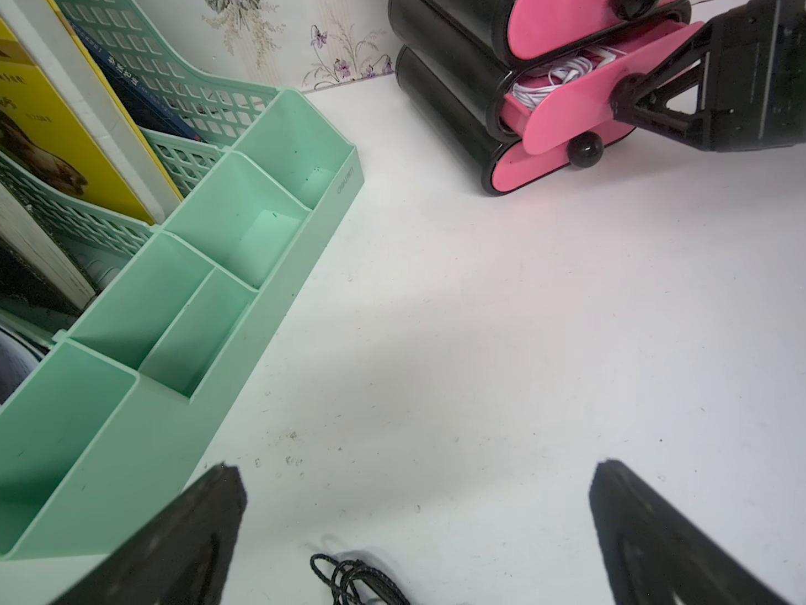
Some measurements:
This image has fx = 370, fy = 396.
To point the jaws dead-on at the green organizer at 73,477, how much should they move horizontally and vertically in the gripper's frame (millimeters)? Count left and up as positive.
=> [163, -73]
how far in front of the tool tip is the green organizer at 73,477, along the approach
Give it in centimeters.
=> 5.3
